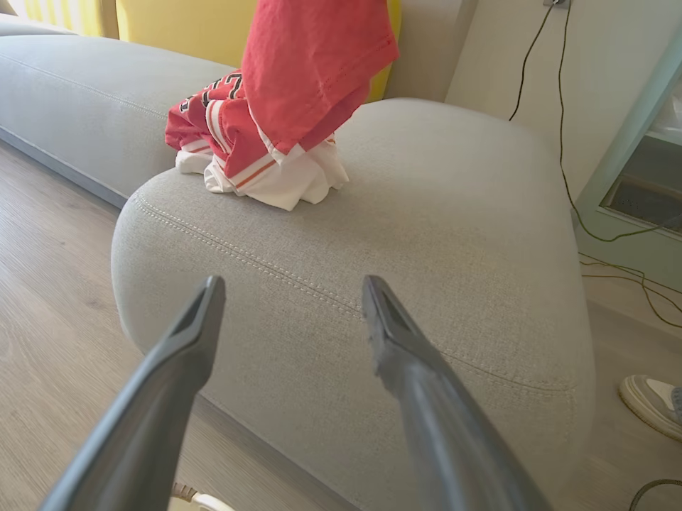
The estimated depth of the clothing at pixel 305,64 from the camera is 10.8 inches.
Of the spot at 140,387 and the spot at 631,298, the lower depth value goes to the spot at 140,387.
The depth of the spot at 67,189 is 38.6 inches.
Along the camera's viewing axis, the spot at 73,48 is 36.4 inches out.
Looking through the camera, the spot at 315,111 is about 11.4 inches away.
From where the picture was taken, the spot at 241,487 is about 18.9 inches away.
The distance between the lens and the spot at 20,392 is 19.5 inches.
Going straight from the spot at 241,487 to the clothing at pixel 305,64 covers 21.1 inches.
